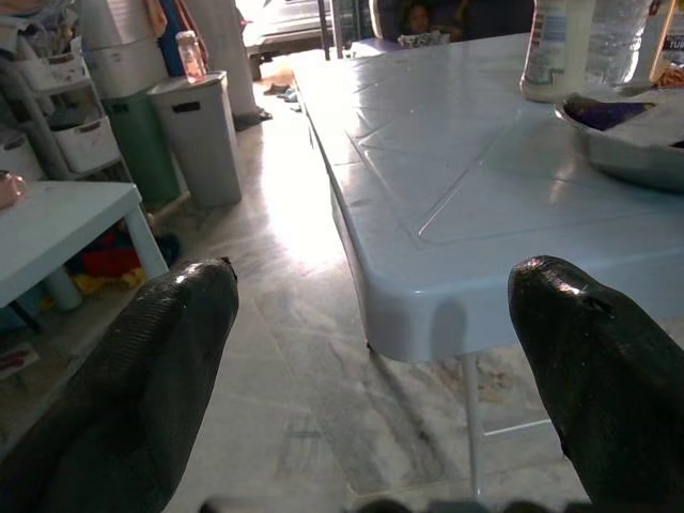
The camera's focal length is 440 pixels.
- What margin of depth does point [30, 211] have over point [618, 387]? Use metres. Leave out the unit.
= 0.955
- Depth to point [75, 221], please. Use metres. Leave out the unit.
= 0.948
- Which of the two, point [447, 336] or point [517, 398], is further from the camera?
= point [517, 398]
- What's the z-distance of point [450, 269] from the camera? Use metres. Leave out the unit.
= 0.200
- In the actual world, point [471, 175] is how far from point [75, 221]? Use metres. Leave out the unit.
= 0.941
